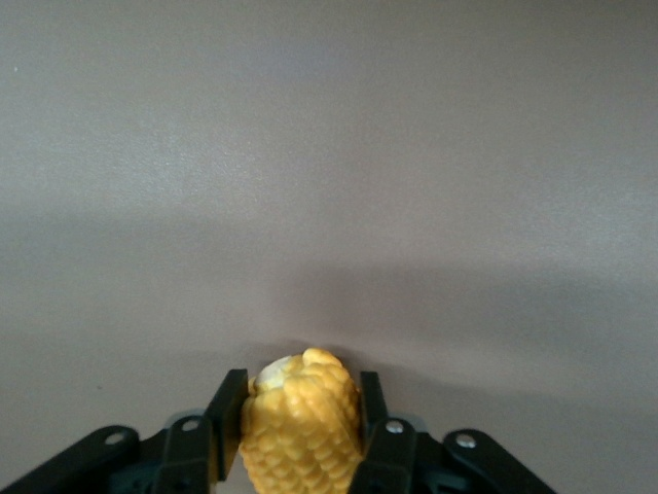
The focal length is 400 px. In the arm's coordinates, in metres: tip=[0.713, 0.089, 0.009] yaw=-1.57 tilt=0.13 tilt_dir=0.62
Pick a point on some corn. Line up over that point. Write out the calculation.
Corn: pixel (300, 445)
Where the gripper would land: (305, 393)
Offset right in the picture ~ 0.002 m
Offset up in the picture ~ -0.007 m
Picture right, in the arm's axes = (cos(yaw), sin(yaw)) = (cos(-1.57), sin(-1.57)) = (0.001, -1.000)
Picture up, in the arm's axes = (-sin(yaw), cos(yaw)) = (1.000, 0.001)
Move = offset right * picture right + offset up * picture up = 0.002 * (0.001, -1.000) + (-0.007) * (1.000, 0.001) = (-0.007, -0.002) m
Target = tip + move = (0.713, 0.089) + (-0.007, -0.002) = (0.706, 0.087) m
Length of the move = sqrt((-0.007)**2 + (-0.002)**2) = 0.007 m
Lined up to begin with (within 0.02 m)? 0.007 < 0.02, so yes
